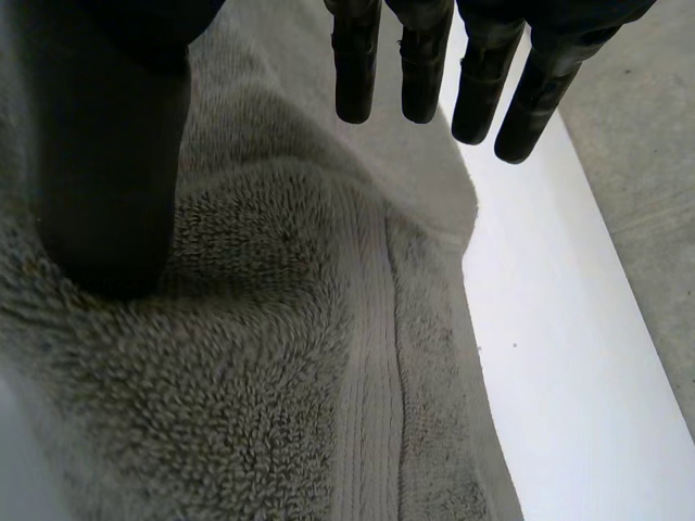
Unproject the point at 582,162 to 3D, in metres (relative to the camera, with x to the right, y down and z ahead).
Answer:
(0.356, -0.141, 0.633)

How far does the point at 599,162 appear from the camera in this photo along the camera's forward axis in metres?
0.616

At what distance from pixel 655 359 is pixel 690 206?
0.640ft

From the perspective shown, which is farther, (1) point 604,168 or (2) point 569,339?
(1) point 604,168

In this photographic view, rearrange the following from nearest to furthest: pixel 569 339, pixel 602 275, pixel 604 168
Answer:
pixel 569 339 < pixel 602 275 < pixel 604 168

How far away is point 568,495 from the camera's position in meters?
0.317

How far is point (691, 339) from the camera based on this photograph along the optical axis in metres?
0.506

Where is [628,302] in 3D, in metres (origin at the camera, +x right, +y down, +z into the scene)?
(0.357, 0.057, 0.533)

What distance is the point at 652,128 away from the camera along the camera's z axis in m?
0.570

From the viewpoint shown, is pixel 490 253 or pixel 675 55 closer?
pixel 490 253

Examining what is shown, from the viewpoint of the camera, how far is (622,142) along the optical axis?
597 mm

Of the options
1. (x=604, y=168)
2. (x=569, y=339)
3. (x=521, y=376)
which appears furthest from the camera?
(x=604, y=168)

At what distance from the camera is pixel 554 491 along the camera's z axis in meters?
0.309

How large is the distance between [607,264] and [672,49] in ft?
1.001

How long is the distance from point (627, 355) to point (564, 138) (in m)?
0.330

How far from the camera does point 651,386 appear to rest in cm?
47.9

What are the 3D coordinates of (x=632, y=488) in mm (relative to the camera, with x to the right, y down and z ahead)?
(255, 205, 374)

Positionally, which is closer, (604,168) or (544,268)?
(544,268)

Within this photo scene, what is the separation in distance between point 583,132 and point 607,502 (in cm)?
50.8

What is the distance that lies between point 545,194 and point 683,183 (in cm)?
19.4

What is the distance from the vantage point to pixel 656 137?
56.5cm

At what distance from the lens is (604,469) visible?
0.360m

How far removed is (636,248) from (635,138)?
15.3 centimetres
